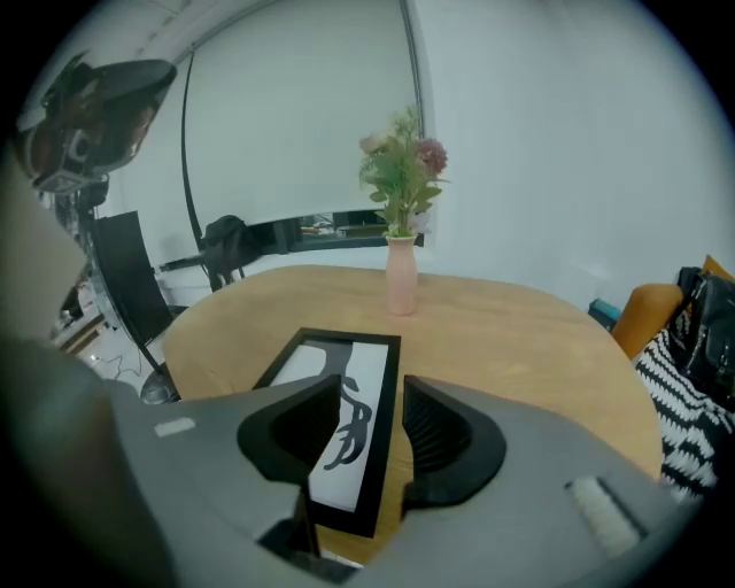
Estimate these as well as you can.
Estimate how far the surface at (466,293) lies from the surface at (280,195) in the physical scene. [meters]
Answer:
Best guess: 1.10 m.
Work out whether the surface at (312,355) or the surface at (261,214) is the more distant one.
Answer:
The surface at (261,214) is further away.
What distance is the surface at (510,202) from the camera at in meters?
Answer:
The depth is 0.62 m.
